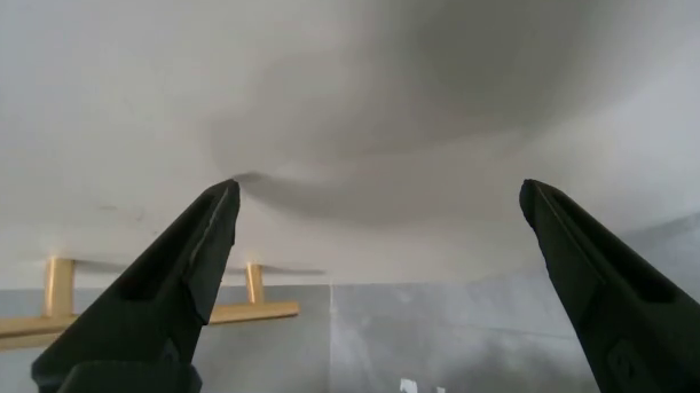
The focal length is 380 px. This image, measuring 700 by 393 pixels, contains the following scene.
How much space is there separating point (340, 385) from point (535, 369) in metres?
0.472

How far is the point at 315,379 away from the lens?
887mm

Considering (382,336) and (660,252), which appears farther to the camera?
(382,336)

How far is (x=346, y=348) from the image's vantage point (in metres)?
0.926

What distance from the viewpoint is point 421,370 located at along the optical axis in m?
0.784

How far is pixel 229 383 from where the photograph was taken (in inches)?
28.77

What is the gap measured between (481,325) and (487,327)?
0.011 m

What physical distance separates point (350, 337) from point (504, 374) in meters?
0.379

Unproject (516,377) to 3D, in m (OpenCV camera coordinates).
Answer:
(0.295, 0.322, 0.658)

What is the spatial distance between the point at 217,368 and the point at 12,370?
0.995 feet

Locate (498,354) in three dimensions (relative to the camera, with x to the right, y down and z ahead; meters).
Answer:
(0.274, 0.292, 0.685)

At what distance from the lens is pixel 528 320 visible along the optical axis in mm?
660

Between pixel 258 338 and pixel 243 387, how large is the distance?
0.316 ft

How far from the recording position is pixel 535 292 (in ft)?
2.164

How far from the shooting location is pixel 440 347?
763 millimetres

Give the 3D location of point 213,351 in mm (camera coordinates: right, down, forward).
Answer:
(-260, 295, 712)

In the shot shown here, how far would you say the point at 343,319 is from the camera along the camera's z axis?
37.28 inches

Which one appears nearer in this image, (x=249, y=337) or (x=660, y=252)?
(x=660, y=252)

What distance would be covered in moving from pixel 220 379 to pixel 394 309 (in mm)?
386

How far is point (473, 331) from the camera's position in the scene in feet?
2.372
